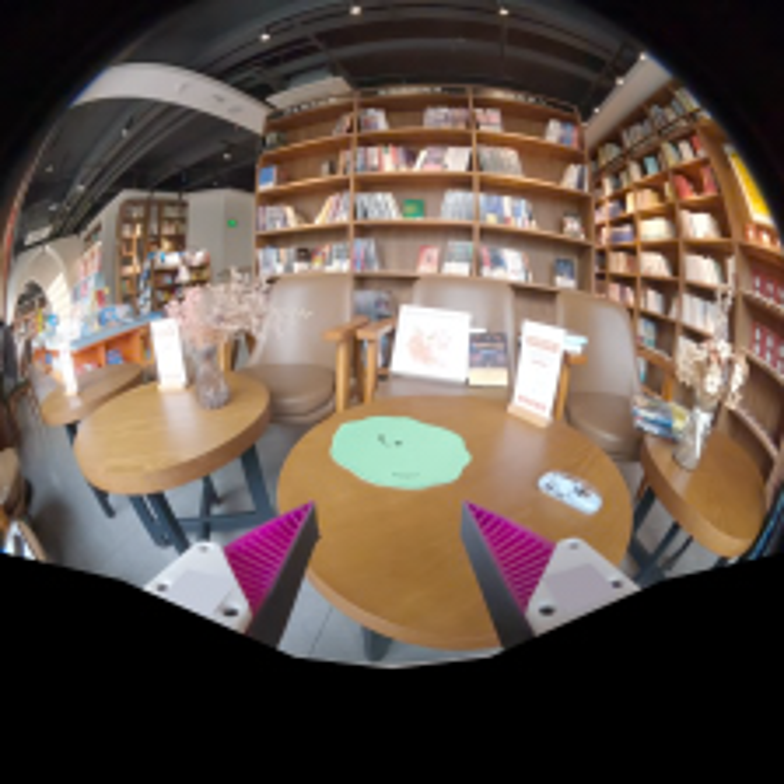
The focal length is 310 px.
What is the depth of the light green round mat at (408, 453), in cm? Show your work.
True span ~ 24.5 cm
Edge pixels: (330, 453), (467, 453)
Span in pixels = 467 - 330 = 137 px
Distance from the camera = focal length * true span / span in pixels = 310 * 24.5 / 137 = 55.4 cm
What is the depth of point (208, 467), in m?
0.489
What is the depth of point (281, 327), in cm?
137.6
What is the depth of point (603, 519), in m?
0.348
